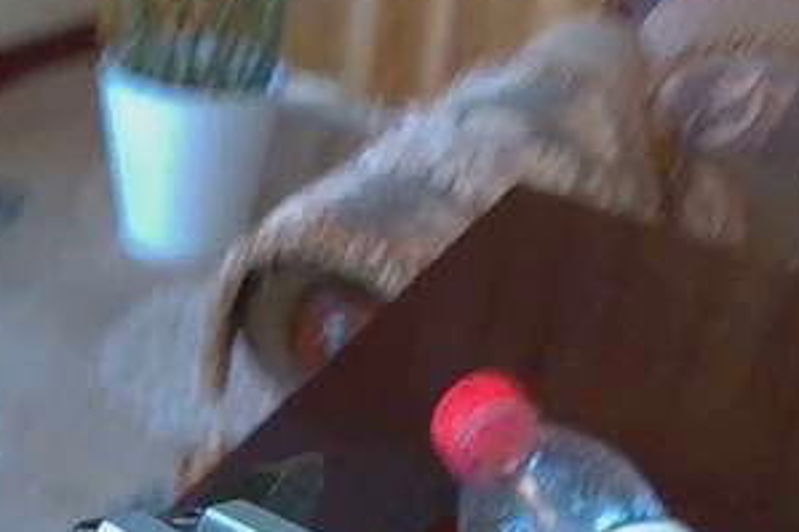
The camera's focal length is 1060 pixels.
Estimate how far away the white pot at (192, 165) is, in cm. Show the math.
Real span ≈ 27.3 cm
Endpoints: (110, 160), (262, 170)
Span in pixels = √((262 - 110)² + (170 - 160)²) = 152 px
Depth = focal length · real span / span in pixels = 1060 · 27.3 / 152 = 190.4 cm
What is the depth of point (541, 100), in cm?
133.8
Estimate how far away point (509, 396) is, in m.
0.348
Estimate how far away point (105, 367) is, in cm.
168.0
